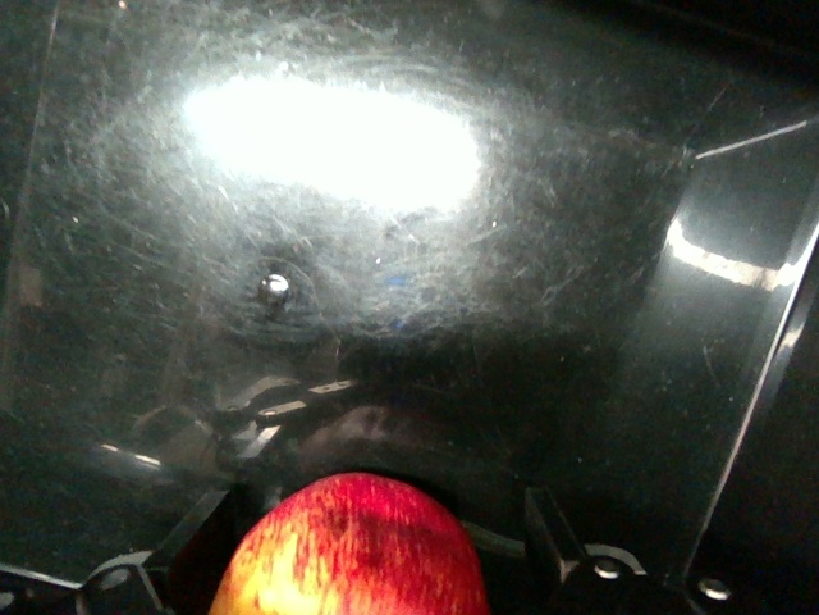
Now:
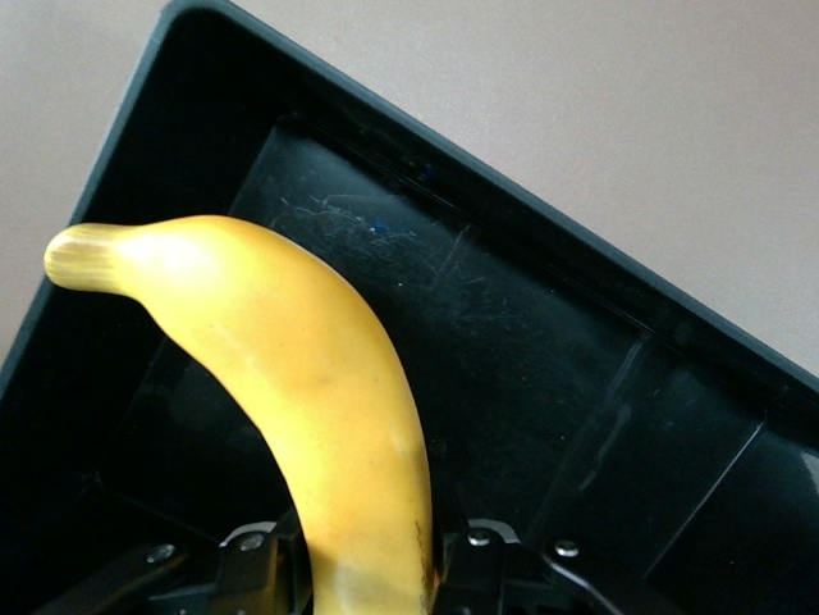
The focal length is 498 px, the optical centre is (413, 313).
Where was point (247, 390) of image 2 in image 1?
moved
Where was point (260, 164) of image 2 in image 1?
out of view
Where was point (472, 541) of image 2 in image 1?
on the gripper
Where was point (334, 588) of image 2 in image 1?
moved
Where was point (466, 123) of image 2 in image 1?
out of view
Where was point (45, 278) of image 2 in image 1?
out of view
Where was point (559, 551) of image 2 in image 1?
on the gripper
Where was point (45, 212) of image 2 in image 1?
out of view
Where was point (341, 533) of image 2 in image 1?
moved
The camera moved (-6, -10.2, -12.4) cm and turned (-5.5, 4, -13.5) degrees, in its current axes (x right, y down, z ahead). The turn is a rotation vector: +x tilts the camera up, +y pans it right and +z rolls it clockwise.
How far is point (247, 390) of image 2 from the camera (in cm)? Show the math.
In image 1: it moved, so can't triangulate
Depth by eye ≈ 11.2 cm
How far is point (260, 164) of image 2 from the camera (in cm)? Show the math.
In image 1: out of view, so can't triangulate
Depth by eye ≈ 23.1 cm
